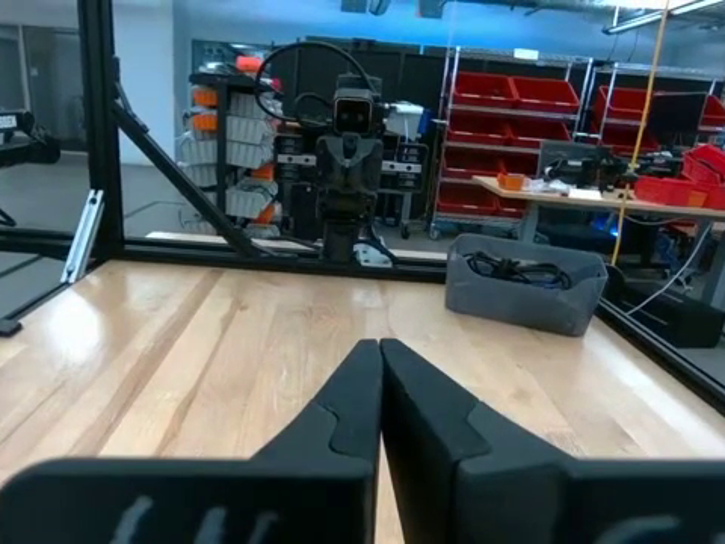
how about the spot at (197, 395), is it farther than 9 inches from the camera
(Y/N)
Y.
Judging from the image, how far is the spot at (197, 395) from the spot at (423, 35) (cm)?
474.6
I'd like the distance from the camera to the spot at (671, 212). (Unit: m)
2.457
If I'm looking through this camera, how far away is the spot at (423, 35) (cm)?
451.4
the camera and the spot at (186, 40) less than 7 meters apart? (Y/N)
Y.
